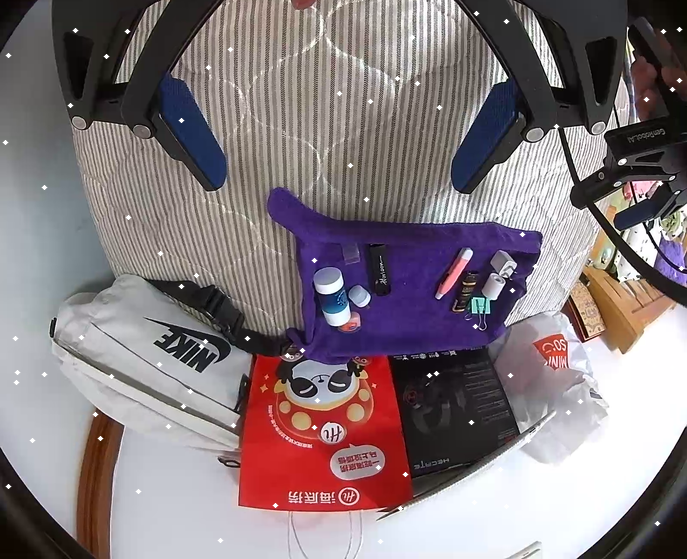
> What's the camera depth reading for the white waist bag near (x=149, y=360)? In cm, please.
26.9 cm.
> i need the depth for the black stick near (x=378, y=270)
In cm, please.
33.0 cm.
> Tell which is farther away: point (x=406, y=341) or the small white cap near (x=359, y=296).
Point (x=406, y=341).
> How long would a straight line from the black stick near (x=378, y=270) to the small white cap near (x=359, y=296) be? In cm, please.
4.4 cm.
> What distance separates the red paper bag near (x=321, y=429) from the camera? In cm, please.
32.1 cm.
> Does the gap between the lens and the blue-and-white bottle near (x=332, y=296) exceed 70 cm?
No.
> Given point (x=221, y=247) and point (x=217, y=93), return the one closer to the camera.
Point (x=217, y=93).
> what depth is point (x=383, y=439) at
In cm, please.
31.3 cm.
